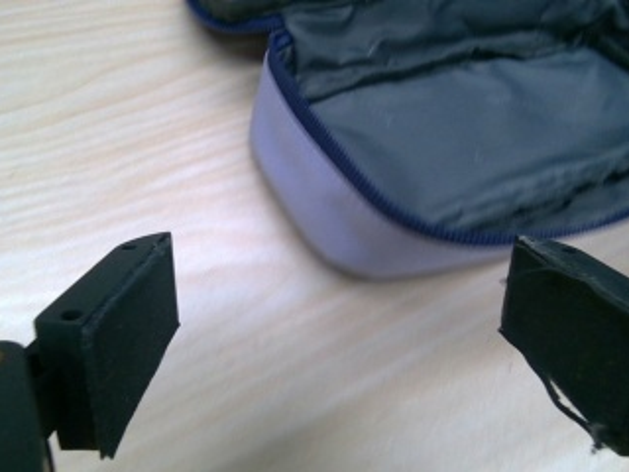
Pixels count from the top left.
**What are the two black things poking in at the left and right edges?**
The gripper's fingers

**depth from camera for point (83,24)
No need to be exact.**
About 22 cm.

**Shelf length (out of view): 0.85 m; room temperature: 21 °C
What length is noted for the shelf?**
The shelf's length is given as 0.85 m.

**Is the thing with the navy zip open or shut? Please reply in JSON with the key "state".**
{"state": "open"}

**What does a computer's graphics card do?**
It handles the calculations needed to draw images and video on the screen.

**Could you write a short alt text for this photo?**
A soft zip-up case with a dark lining sits on a pale wood-grain surface between two black gripper fingers.

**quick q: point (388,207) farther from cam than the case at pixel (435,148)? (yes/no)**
No.

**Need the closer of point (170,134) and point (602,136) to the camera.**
Point (170,134).

